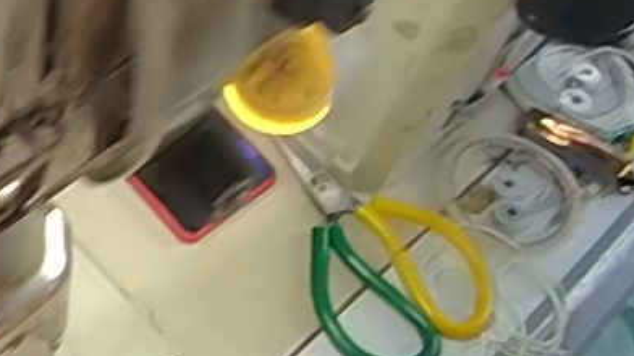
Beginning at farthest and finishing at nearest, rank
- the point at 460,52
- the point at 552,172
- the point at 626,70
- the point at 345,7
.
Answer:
the point at 626,70
the point at 552,172
the point at 460,52
the point at 345,7

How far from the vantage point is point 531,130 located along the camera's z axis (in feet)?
2.107

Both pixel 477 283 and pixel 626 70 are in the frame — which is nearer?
pixel 477 283

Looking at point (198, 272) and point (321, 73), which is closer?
point (321, 73)

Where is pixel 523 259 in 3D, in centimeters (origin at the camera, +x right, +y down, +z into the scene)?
(12.7, 5.1, 58.6)

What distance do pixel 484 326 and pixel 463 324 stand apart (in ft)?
0.061

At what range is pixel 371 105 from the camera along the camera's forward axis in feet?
1.845

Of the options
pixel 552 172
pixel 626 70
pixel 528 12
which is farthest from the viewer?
pixel 626 70

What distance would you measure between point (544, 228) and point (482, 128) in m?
0.083

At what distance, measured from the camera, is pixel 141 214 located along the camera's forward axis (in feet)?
1.759

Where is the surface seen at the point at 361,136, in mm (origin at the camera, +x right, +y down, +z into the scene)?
(27, -26, 576)

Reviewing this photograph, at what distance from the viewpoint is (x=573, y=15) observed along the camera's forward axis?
1.408 ft

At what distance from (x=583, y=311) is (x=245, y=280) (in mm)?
210

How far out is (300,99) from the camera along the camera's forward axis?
0.912 feet

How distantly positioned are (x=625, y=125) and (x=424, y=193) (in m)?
0.165

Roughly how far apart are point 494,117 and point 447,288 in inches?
5.66

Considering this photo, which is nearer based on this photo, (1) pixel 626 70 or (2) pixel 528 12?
(2) pixel 528 12

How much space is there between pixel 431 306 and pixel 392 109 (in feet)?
0.395

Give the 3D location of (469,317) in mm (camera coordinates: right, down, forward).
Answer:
(88, 82, 546)

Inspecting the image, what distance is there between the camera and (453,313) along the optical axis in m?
0.550

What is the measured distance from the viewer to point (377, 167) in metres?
0.588

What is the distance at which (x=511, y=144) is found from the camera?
639mm

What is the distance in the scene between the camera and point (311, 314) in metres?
0.550
